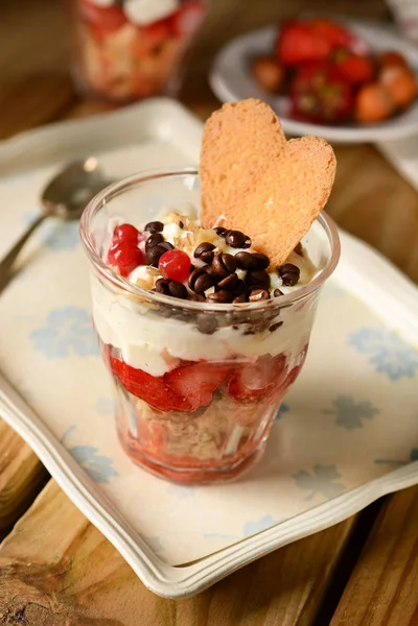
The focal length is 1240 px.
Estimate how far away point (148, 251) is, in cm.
39.2
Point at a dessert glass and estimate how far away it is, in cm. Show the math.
Pixel: (193, 344)
Endpoints: (146, 172), (231, 476)
Size in pixels = sqrt((231 - 146)^2 + (476 - 172)^2) = 316 px
Actual size: about 10.0 cm
Depth = focal length * actual size / size in pixels = 1240 * 10.0 / 316 = 39.2 cm
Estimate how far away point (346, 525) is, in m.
0.41
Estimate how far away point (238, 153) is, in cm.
41.4
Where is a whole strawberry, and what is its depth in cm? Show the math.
Pixel: (321, 95)
Endpoints: (294, 78), (351, 114)
Size in pixels = sqrt((351 - 294)^2 + (114 - 78)^2) = 67 px
Actual size: about 3.5 cm
Depth = focal length * actual size / size in pixels = 1240 * 3.5 / 67 = 64.8 cm
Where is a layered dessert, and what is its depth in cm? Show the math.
Pixel: (208, 314)
Endpoints: (167, 477), (264, 107)
Size in pixels = sqrt((264 - 167)^2 + (477 - 107)^2) = 383 px
Actual size: about 12.1 cm
Depth = focal length * actual size / size in pixels = 1240 * 12.1 / 383 = 39.2 cm
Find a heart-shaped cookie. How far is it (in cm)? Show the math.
Pixel: (262, 177)
Endpoints: (221, 109), (298, 242)
Size in pixels = sqrt((298 - 221)^2 + (242 - 109)^2) = 154 px
Actual size: about 5.1 cm
Depth = focal length * actual size / size in pixels = 1240 * 5.1 / 154 = 41.1 cm
